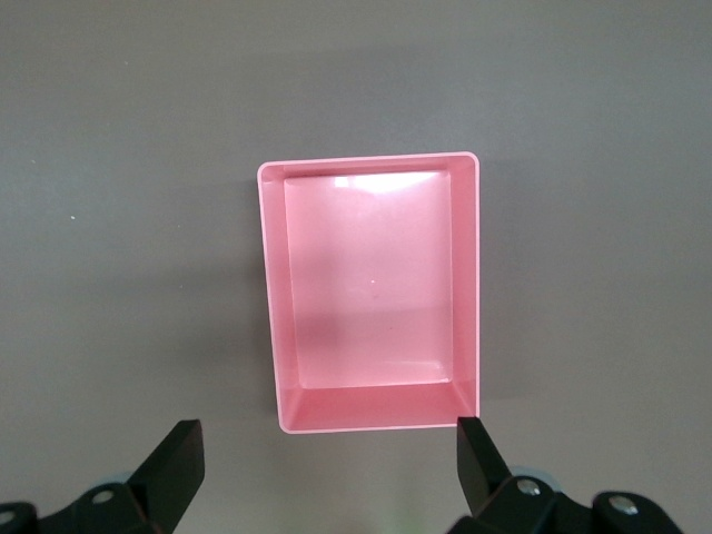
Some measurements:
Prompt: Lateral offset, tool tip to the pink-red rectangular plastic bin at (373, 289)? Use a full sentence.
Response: Measured left/right from the fingertips, the pink-red rectangular plastic bin at (373, 289) sits 1.4 in right.

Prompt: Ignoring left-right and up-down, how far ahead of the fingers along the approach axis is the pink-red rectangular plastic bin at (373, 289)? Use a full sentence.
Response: The approach depth from the fingertips to the pink-red rectangular plastic bin at (373, 289) is about 16.7 in.

